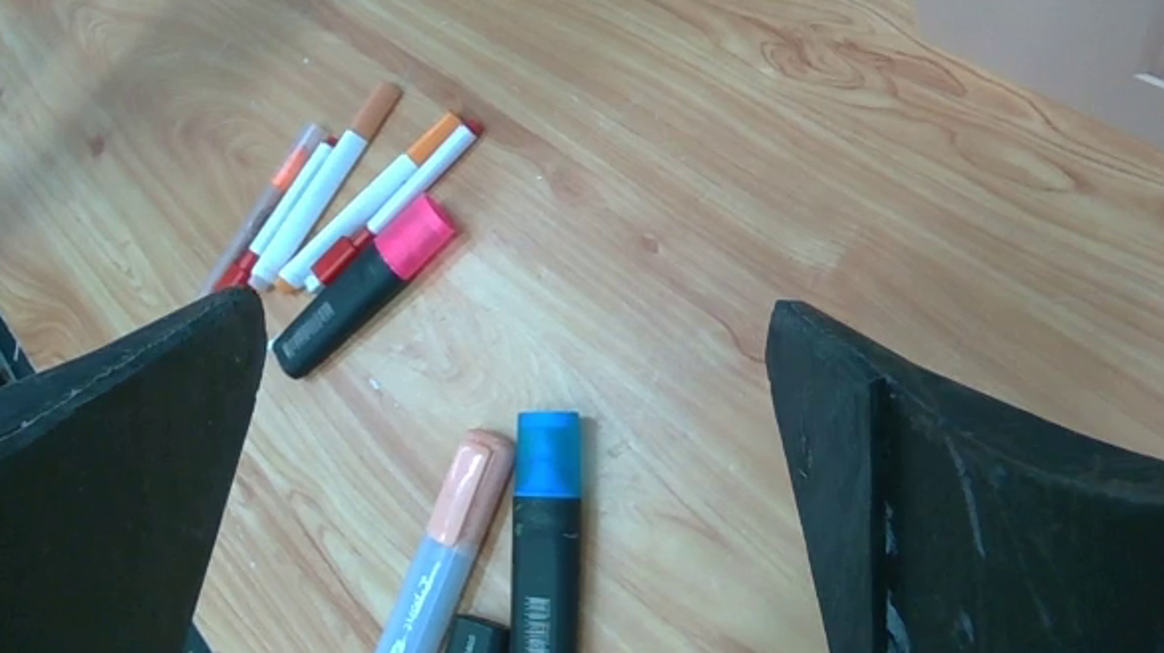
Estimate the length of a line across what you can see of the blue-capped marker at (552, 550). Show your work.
True size ≈ 2.5 cm
Edge pixels: (512, 549), (580, 551)
Size in the image = sqrt((580 - 512)^2 + (551 - 549)^2) = 68 px
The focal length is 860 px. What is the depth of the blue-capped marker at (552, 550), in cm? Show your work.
Depth = focal length * true size / size in the image = 860 * 2.5 / 68 = 31.6 cm
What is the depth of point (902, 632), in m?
0.091
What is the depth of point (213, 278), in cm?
44.1
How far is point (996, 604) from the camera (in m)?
0.072
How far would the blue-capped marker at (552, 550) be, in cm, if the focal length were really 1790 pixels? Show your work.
Depth = focal length * true size / size in the image = 1790 * 2.5 / 68 = 65.8 cm
